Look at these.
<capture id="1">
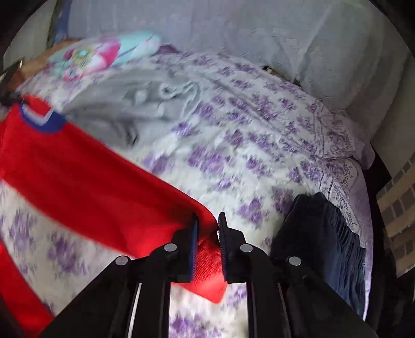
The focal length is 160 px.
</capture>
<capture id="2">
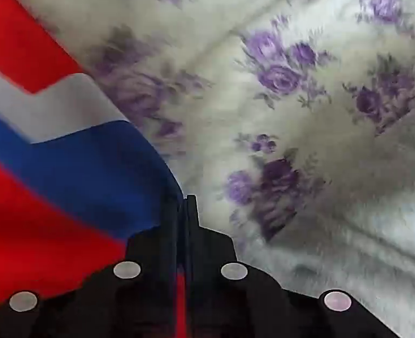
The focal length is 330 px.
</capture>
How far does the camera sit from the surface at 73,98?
The distance between the camera and the surface at 73,98 comes out to 5.9 inches.
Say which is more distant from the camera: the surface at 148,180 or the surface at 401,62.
Between the surface at 148,180 and the surface at 401,62, the more distant from the lens is the surface at 401,62.
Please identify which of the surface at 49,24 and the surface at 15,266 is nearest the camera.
Between the surface at 15,266 and the surface at 49,24, the nearer to the camera turns out to be the surface at 15,266.
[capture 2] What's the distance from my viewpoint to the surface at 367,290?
The distance between the camera and the surface at 367,290 comes out to 4.4 inches.
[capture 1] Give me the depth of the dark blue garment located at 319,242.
The z-distance from the camera to the dark blue garment located at 319,242 is 6.2 inches.
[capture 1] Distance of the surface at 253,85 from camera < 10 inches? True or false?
False
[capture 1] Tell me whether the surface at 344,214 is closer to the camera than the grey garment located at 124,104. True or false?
False
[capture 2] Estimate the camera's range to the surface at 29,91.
The depth at the surface at 29,91 is 5.7 inches.
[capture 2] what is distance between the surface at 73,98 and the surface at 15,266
Between the surface at 73,98 and the surface at 15,266, the distance is 3.4 inches.
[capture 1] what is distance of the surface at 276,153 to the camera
The surface at 276,153 is at a depth of 13.0 inches.
